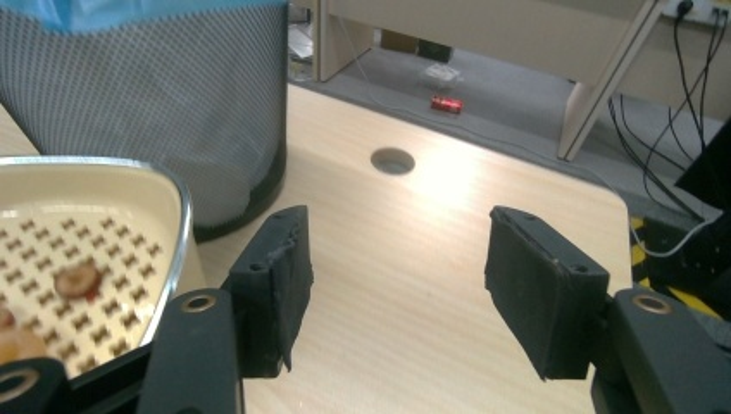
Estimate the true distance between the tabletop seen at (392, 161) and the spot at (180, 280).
approximately 308 mm
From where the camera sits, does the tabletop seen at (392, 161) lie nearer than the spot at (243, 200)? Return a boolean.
false
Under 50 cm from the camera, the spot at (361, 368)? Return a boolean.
true
